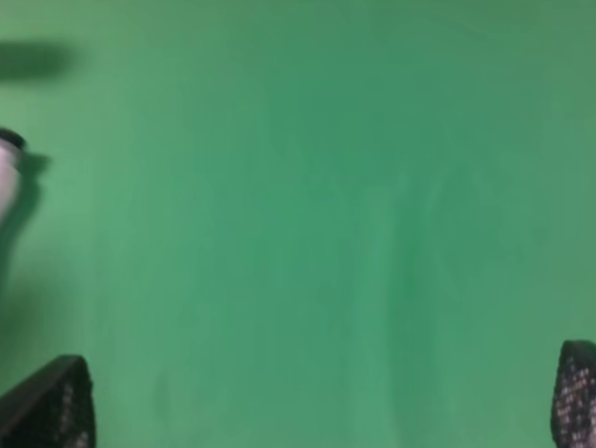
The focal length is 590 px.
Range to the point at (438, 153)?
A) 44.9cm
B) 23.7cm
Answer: A
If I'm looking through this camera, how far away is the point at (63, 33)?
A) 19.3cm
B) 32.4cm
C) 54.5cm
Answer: C
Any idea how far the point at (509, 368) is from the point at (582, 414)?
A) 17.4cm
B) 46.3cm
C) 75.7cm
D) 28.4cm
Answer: D
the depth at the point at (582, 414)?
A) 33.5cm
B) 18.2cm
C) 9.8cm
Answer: C
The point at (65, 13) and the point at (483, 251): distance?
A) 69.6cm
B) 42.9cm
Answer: B
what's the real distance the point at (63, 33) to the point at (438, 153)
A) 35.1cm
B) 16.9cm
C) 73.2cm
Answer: A
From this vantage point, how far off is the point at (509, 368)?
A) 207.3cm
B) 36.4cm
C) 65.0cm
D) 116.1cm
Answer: B
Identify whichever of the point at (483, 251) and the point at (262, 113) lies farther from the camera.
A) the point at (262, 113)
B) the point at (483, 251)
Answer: A
